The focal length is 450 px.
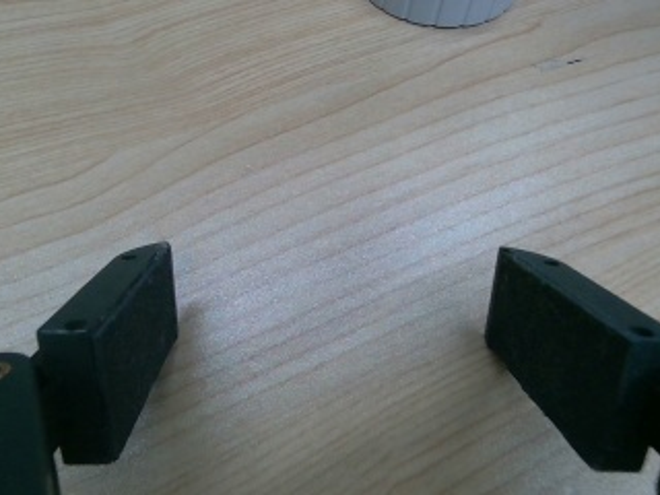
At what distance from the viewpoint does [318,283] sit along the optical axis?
0.115m

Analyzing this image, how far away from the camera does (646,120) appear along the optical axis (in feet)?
0.505

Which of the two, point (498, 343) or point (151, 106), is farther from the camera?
point (151, 106)

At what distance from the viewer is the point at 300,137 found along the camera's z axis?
0.135 m

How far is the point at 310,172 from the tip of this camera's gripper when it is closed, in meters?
0.034

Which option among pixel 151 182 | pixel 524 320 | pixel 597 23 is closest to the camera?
pixel 524 320

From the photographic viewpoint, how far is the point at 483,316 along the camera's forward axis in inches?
4.29

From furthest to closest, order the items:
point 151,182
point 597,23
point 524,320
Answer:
point 597,23
point 151,182
point 524,320

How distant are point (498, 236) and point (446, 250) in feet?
0.052

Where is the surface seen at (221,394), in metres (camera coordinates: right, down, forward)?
(-0.025, 0.033, 0.099)

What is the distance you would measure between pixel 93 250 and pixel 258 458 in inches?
2.55

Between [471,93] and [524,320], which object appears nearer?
[524,320]

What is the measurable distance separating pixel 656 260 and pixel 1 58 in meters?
0.201

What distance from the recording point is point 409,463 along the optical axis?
0.325 feet

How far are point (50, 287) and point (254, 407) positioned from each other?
0.057 meters

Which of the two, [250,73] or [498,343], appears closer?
[498,343]

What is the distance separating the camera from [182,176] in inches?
4.83

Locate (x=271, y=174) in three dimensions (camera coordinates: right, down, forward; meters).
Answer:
(-0.017, -0.021, 0.127)

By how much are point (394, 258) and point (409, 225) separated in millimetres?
11

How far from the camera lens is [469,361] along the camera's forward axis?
4.30 inches

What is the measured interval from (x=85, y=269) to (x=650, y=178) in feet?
0.535

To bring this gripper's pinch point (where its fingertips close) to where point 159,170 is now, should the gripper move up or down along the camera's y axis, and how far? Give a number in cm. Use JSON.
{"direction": "up", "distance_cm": 2.9}

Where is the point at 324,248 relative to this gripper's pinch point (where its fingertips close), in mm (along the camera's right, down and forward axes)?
(-1, -7, 5)

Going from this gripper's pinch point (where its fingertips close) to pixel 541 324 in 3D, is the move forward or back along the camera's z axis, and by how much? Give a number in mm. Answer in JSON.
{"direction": "back", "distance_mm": 36}

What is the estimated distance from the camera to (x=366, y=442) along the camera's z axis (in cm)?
9.9

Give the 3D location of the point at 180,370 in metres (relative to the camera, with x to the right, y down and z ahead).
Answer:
(-0.033, 0.027, 0.097)

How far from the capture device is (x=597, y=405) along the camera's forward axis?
6.7cm
